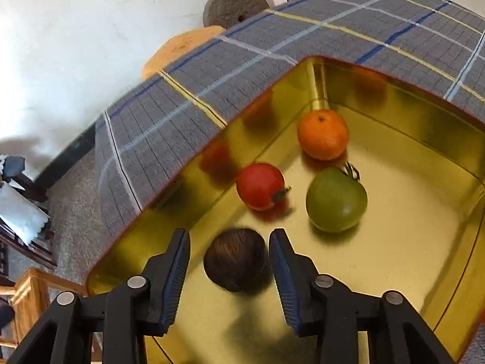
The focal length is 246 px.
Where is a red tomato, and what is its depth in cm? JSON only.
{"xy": [261, 186], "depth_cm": 14.9}
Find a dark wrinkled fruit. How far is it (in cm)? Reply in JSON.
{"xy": [237, 266], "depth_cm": 12.2}
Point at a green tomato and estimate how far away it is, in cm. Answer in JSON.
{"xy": [336, 206], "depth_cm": 12.2}
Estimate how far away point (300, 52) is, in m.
0.258
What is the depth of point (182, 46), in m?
0.789
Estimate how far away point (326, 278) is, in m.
0.074
